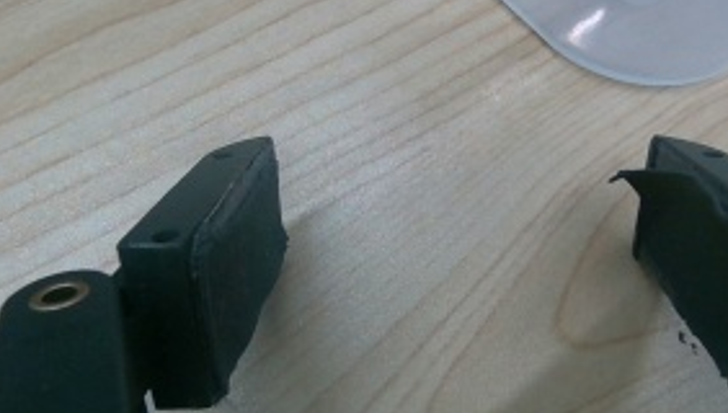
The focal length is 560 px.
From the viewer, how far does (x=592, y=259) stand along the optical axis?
4.06 inches

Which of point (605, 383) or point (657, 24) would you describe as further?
point (657, 24)

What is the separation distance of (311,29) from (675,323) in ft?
0.321

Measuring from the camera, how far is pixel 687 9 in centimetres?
12.4

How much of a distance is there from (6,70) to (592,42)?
0.428ft

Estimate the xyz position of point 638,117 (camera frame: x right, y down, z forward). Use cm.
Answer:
(5.9, -1.9, 11.4)

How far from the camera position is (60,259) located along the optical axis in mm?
111

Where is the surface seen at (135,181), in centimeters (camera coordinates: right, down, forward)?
(-4.5, -0.5, 11.6)

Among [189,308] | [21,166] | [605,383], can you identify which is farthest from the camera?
[21,166]

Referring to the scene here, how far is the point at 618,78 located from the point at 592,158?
0.84 inches

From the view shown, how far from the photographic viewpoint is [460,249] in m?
0.106

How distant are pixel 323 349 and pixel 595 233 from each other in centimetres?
5.6

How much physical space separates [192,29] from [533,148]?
81mm

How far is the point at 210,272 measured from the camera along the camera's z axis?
0.231 ft

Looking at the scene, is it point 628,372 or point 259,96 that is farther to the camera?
point 259,96

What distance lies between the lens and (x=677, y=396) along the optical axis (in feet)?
0.304

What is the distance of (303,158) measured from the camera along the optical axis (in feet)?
0.380

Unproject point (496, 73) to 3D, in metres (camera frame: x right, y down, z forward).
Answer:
(0.030, -0.029, 0.121)

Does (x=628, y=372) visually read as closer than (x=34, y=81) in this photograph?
Yes

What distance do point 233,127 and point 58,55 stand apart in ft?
0.149

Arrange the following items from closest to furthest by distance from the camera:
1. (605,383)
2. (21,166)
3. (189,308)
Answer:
(189,308) → (605,383) → (21,166)

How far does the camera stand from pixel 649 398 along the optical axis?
0.305 ft

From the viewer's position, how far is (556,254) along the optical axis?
4.10 inches
